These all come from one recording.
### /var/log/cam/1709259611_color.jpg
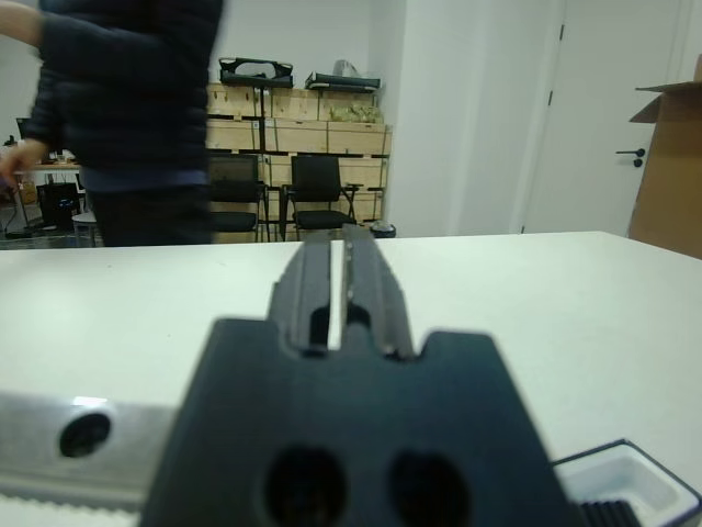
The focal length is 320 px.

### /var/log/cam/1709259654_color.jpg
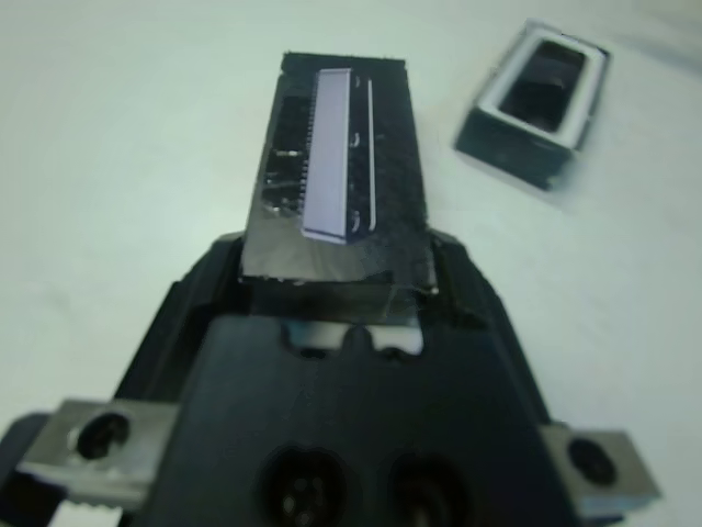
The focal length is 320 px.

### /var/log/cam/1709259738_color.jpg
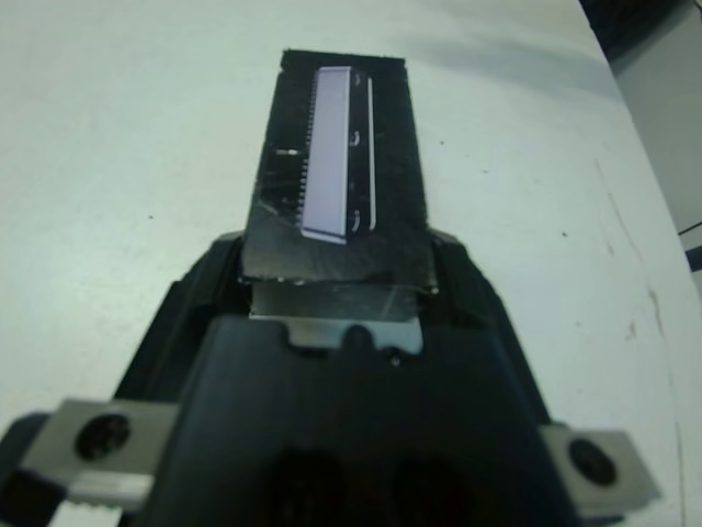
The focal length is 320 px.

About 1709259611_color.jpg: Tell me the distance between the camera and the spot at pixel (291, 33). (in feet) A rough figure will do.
about 9 feet

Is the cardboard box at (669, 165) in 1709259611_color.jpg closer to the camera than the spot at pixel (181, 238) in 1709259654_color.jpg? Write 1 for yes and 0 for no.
0

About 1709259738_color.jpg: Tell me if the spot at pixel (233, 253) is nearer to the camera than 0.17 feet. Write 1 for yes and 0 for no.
0

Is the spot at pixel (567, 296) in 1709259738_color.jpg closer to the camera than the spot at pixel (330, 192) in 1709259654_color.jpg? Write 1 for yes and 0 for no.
0

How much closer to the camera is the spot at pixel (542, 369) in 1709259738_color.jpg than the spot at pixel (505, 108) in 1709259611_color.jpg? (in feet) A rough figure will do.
8 feet

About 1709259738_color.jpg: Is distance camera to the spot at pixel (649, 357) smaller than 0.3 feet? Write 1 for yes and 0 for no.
0

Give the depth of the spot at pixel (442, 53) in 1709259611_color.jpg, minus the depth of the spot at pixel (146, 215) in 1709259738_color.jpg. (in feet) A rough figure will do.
7 feet

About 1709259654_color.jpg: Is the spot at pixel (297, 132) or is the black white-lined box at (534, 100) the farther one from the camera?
the black white-lined box at (534, 100)

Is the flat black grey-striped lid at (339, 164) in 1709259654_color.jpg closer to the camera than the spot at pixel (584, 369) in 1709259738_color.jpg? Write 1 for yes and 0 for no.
1

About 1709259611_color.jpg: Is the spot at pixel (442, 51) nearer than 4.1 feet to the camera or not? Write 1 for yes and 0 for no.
0

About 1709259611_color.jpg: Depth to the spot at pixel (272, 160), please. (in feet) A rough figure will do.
about 8 feet

